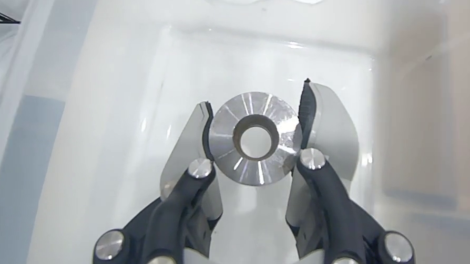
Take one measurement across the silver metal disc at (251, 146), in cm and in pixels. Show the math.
Physical size ≈ 4.1 cm
Edge pixels: (240, 182), (269, 94)
Size in pixels = √((269 − 240)² + (182 − 94)²) = 93 px
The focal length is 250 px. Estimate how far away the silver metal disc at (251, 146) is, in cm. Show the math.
Depth = focal length × physical size / size in pixels = 250 × 4.1 / 93 = 11.0 cm
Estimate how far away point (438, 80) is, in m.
0.133
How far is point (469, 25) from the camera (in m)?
0.115
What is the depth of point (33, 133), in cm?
9.8
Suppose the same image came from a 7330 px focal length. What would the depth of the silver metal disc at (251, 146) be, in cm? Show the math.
Depth = focal length × physical size / size in pixels = 7330 × 4.1 / 93 = 323.2 cm
